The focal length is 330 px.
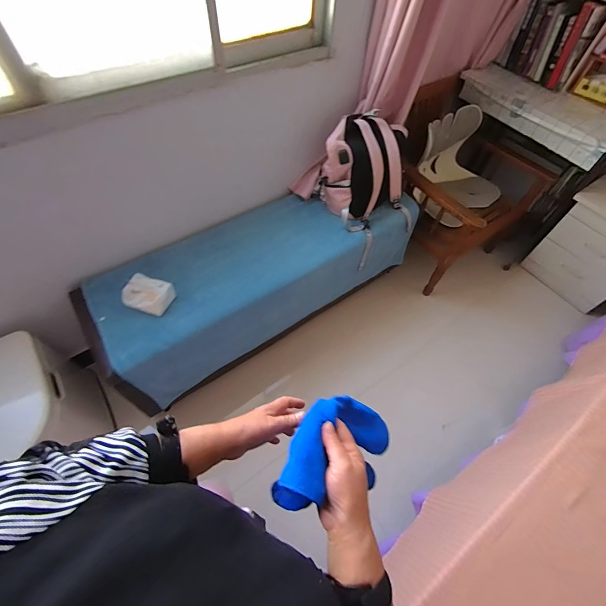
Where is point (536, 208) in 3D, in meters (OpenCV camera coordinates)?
(1.287, -0.522, 1.820)

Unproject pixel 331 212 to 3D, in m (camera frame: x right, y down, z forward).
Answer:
(0.122, -0.386, 1.398)

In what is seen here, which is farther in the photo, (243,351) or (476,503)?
(243,351)

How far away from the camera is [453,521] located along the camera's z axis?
2.848ft

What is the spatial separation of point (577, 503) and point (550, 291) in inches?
58.94

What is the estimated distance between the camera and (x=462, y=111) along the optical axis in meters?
1.633

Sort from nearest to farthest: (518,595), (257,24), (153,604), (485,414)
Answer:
(153,604), (518,595), (257,24), (485,414)

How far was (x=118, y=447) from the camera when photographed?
368 millimetres

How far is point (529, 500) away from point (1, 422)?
5.651 ft

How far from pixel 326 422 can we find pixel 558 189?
1978mm

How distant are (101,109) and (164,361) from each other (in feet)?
2.440

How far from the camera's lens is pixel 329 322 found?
5.771ft

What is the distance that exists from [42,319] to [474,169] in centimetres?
229.8

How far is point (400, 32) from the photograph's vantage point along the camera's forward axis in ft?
3.675

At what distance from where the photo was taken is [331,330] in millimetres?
1772

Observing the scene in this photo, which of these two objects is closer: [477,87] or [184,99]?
[184,99]

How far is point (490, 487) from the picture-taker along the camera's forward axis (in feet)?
2.964

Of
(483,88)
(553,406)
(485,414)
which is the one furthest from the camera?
(485,414)

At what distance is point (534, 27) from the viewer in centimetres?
154.1

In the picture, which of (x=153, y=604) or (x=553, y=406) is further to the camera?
(x=553, y=406)

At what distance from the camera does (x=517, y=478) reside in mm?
847

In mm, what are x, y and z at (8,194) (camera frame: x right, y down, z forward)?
(-776, -285, 868)

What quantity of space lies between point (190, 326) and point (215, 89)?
751mm
